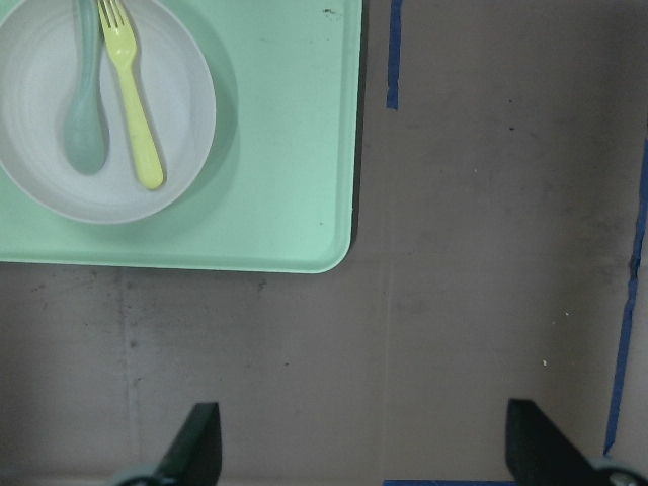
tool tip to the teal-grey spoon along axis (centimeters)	27
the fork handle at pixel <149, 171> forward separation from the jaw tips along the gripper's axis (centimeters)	27
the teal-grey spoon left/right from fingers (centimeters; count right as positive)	-23
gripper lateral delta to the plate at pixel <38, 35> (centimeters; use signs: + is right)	-26
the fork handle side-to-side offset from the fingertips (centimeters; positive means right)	-17
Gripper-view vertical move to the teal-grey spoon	up
